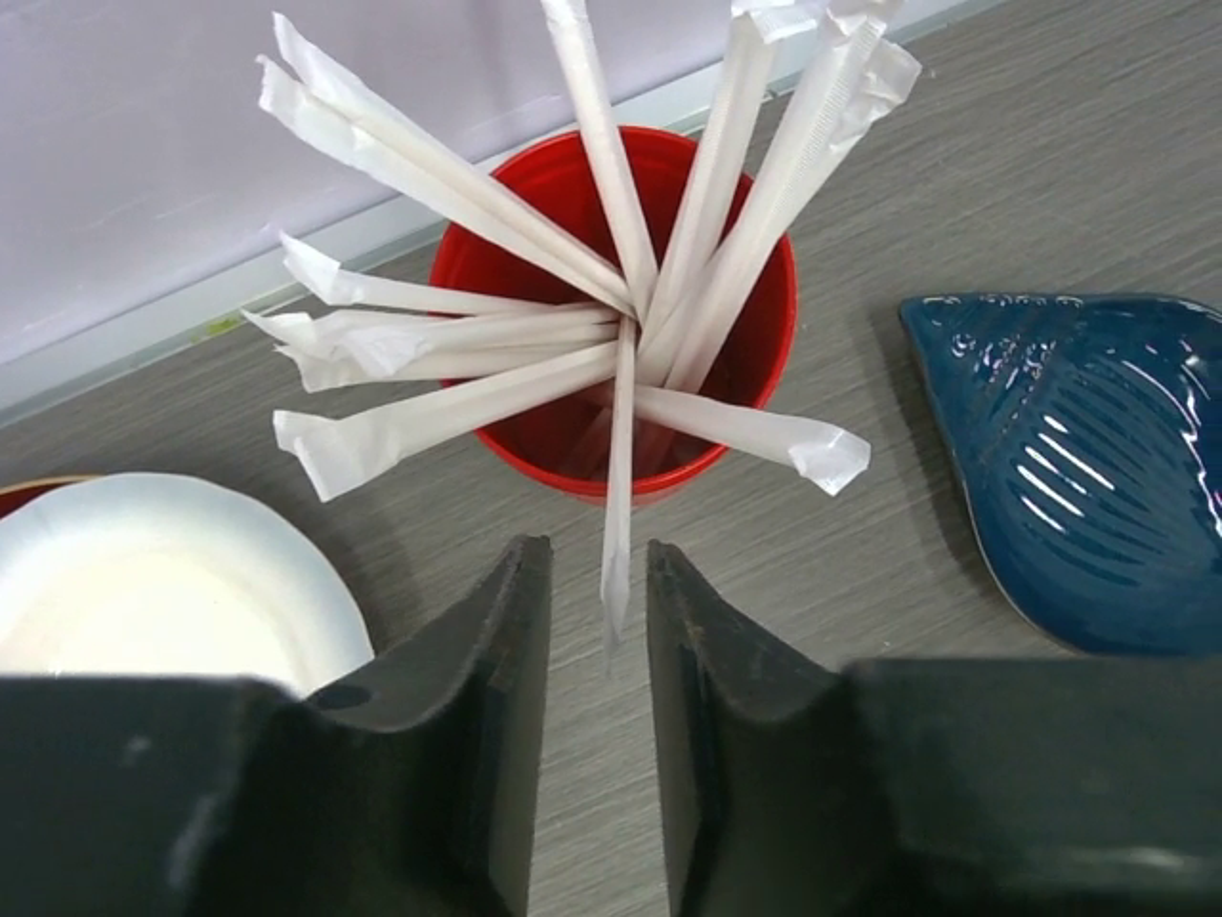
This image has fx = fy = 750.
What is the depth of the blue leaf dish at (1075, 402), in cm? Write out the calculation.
Actual size ≈ 15.1 cm
Edge pixels: (1061, 297), (1061, 640)
Apparent size = 640 − 297 = 343 px
Distance = focal length × actual size ÷ apparent size = 750 × 15.1 ÷ 343 = 33.0 cm
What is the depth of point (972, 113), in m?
0.37
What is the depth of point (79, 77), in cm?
25.2
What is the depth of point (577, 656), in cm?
35.1
